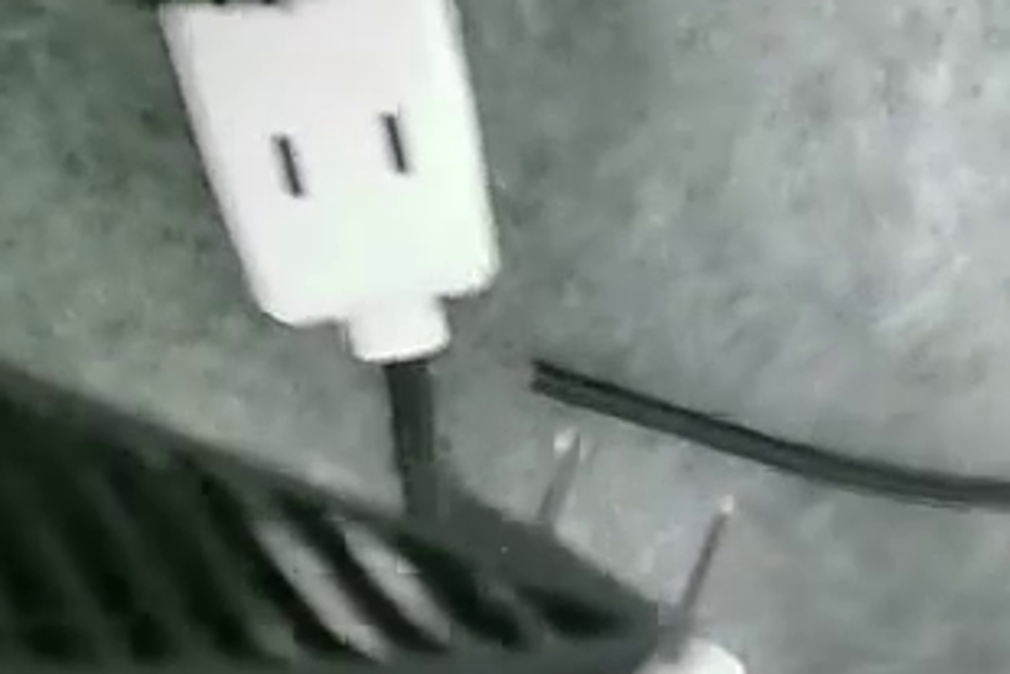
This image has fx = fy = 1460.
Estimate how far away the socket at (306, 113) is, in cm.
15.8
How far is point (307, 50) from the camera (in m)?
0.159
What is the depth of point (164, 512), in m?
0.064
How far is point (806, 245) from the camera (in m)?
0.191
